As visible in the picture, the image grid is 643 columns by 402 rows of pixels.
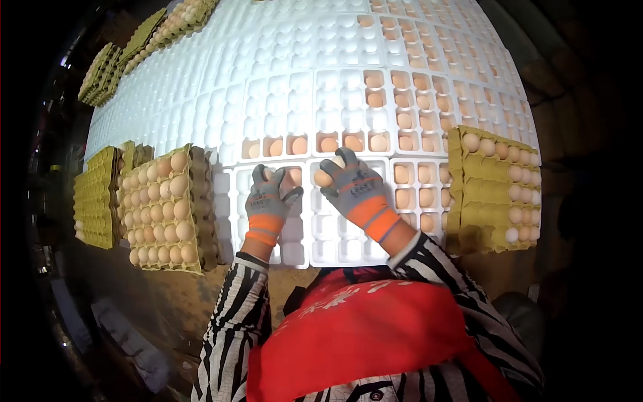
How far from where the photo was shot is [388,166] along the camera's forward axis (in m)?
0.442

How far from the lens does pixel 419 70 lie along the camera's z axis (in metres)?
0.440

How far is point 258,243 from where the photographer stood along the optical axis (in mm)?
349

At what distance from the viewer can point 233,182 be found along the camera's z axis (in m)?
0.454

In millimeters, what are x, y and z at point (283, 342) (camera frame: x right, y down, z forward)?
(-75, 174, 214)

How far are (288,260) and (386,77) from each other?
1.715 feet

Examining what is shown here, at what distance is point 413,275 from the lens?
1.008 ft

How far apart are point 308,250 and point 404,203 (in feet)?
0.821

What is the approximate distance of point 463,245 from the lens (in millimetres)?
368

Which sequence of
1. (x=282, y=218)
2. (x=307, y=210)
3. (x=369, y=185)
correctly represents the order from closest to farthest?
(x=369, y=185), (x=282, y=218), (x=307, y=210)

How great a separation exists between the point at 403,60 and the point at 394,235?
472mm

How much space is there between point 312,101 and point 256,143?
6.62 inches

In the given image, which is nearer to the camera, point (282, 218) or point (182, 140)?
point (282, 218)

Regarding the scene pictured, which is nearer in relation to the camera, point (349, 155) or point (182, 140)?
point (349, 155)

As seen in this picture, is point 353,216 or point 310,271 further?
point 310,271

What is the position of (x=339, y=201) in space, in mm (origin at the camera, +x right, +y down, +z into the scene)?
(-3, -9, 357)

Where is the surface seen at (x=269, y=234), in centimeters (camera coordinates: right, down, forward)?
(-13.4, 5.2, 36.5)

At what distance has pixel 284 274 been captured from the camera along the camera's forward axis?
53.36 inches

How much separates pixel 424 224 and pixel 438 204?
0.192ft

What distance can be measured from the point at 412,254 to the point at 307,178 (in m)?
0.272

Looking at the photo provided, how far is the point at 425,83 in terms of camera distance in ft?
1.513

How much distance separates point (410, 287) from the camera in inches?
10.03

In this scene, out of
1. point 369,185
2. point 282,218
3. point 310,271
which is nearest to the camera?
point 369,185
